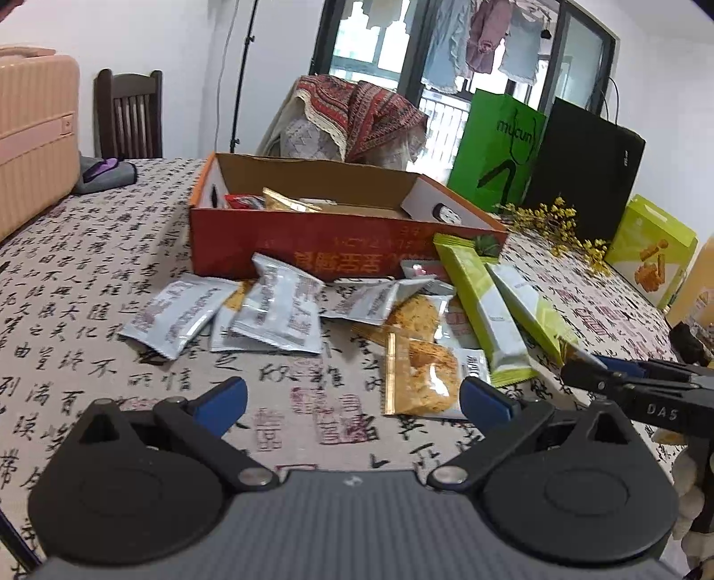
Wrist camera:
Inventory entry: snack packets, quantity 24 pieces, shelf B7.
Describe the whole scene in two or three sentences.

A table with a patterned cover of dark and reddish characters holds an open red box with wrapped snack packets scattered in front of it. Green and black bags, yellow flowers and a yellow-green box sit to the right, with part of a pinkish suitcase on the left. Behind the table are a dark chair, a draped red patterned cloth and clothes hanging by a bright glass door.

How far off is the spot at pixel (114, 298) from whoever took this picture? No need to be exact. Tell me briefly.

It's roughly 23cm from the lens.

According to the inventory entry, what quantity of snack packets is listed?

24 pieces

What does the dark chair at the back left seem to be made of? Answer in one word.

Wood

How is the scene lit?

It is brightly lit, with daylight coming through the glass door at the back.

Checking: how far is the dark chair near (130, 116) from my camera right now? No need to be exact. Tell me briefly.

Somewhere near 72cm.

